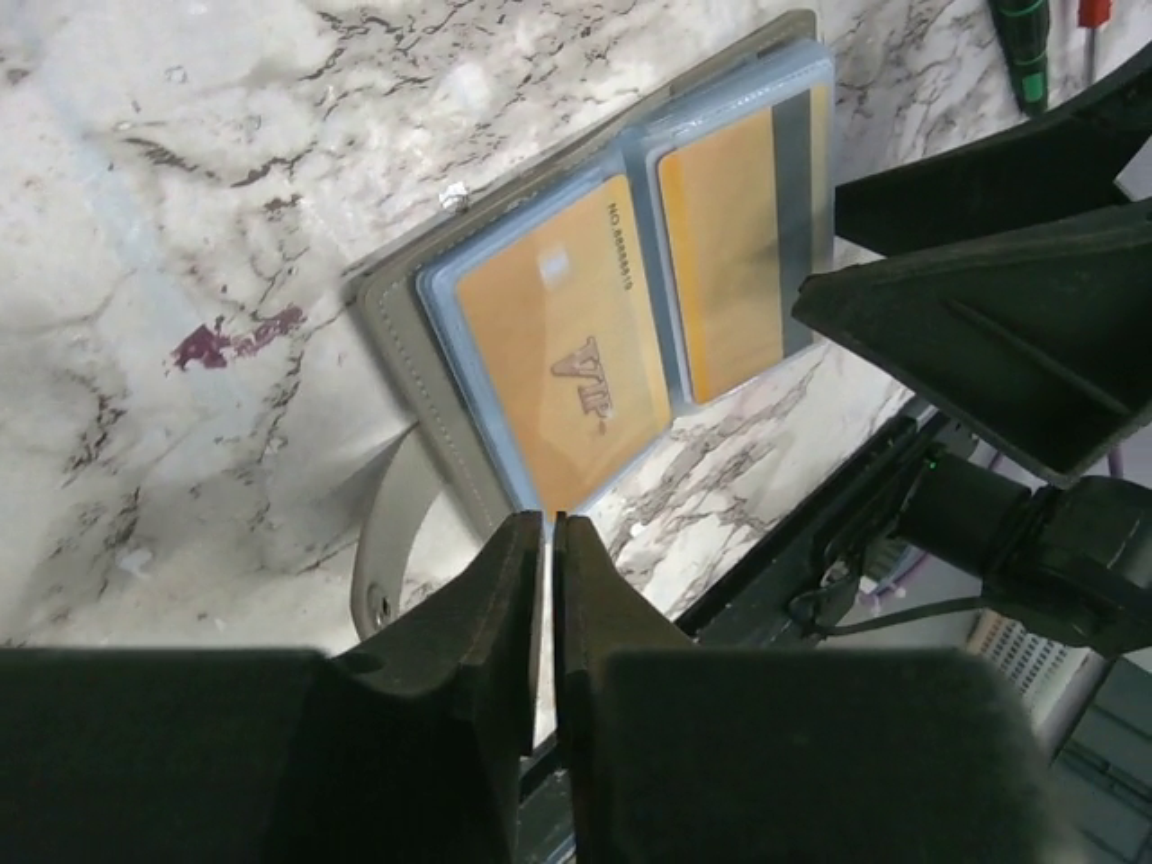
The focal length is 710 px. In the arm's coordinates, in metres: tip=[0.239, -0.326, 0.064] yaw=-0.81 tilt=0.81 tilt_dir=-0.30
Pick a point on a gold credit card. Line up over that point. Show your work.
Gold credit card: pixel (558, 306)
Where the gripper would land: (437, 452)
Error right in the image ≈ 0.033 m
Error up in the image ≈ 0.033 m
Image right, in the arm's axes = (cos(yaw), sin(yaw)) = (cos(-0.81), sin(-0.81)) = (0.689, -0.724)
Image up, in the arm's axes = (-sin(yaw), cos(yaw)) = (0.724, 0.689)
Move = error right * image right + error up * image up = 0.033 * (0.689, -0.724) + 0.033 * (0.724, 0.689) = (0.047, -0.001) m
Goal = tip + move = (0.239, -0.326) + (0.047, -0.001) = (0.286, -0.327) m
Length of the move = sqrt(0.047^2 + (-0.001)^2) = 0.047 m
Lined up before the move (within 0.02 m)? 0.047 >= 0.02, so no
